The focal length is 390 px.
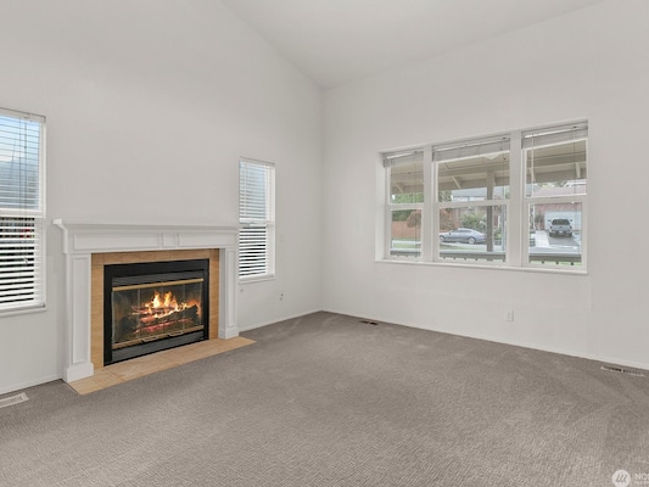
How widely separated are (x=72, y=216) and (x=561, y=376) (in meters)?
4.50

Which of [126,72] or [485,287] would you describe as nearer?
[126,72]

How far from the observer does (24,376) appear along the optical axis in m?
3.11

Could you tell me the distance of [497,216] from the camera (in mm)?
4708

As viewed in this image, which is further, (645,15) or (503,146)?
(503,146)

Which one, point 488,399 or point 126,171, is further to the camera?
point 126,171

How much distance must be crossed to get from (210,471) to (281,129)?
4.36 metres

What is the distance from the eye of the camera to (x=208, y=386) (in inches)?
125

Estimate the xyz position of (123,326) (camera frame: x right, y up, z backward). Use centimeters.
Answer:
(-199, -82, -379)

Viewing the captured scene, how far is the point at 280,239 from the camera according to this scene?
541 cm

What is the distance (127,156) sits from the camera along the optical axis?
3715mm

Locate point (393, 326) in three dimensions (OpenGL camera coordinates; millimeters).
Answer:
(914, -1106, -5220)

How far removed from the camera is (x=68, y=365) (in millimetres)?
3240

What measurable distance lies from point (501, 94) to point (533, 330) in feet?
8.69

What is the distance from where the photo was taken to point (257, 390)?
3.12 meters

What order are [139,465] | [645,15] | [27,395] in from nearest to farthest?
[139,465] < [27,395] < [645,15]

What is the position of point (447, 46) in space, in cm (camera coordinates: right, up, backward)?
(148, 238, -474)

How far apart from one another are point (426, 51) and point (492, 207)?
2.09m

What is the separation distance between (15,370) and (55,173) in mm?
1634

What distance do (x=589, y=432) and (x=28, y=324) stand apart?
418 centimetres

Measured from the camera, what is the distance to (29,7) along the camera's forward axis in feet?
10.0

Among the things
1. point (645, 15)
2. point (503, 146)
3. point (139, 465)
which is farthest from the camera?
point (503, 146)

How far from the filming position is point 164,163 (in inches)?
158
